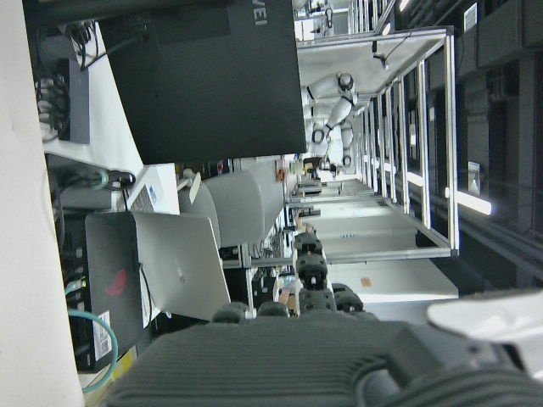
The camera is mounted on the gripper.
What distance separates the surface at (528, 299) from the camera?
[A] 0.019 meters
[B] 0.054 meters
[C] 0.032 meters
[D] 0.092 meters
[D]
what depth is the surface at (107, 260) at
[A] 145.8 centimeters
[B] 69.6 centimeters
[B]
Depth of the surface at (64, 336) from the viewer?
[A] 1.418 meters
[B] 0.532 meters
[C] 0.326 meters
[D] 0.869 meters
[B]
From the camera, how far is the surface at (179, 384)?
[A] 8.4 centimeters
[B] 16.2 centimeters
[A]
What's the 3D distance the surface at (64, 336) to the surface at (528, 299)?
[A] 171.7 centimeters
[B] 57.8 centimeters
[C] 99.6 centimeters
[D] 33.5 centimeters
[B]
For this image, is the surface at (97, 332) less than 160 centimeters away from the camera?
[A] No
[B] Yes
[B]
